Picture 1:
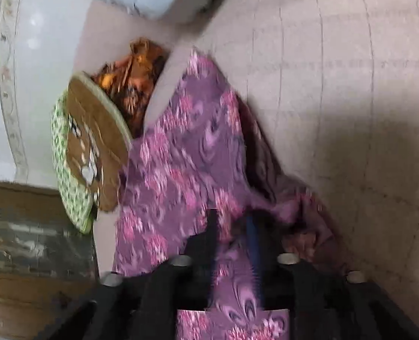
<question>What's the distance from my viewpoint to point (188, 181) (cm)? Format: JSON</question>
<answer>{"estimate_cm": 21.4}</answer>
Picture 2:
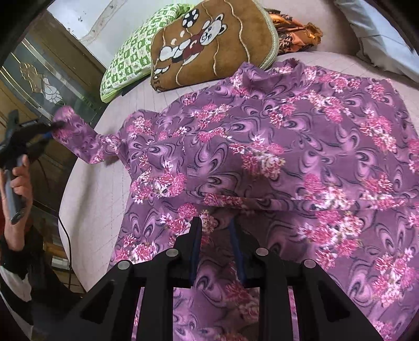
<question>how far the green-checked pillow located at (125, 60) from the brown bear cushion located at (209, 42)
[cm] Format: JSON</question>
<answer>{"estimate_cm": 37.1}</answer>
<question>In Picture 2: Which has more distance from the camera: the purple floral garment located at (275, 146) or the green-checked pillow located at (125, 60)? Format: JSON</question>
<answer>{"estimate": "green-checked pillow"}</answer>
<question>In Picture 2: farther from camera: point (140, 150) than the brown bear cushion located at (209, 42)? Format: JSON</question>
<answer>{"estimate": false}</answer>
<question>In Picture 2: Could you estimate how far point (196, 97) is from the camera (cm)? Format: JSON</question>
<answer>{"estimate_cm": 25.4}</answer>
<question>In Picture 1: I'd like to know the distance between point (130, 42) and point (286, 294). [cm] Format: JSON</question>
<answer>{"estimate_cm": 44.9}</answer>
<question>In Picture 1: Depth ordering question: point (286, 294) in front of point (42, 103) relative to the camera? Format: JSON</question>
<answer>{"estimate": true}</answer>
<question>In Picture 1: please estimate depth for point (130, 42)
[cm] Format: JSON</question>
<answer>{"estimate_cm": 36.9}</answer>
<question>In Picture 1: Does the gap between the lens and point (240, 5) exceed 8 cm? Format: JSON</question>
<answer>{"estimate": true}</answer>
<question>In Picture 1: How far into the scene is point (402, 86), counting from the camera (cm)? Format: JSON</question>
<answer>{"estimate_cm": 7.1}</answer>
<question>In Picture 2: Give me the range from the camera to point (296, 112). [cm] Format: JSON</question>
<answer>{"estimate_cm": 16.8}</answer>
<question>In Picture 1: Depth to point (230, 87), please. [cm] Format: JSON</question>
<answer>{"estimate_cm": 18.4}</answer>
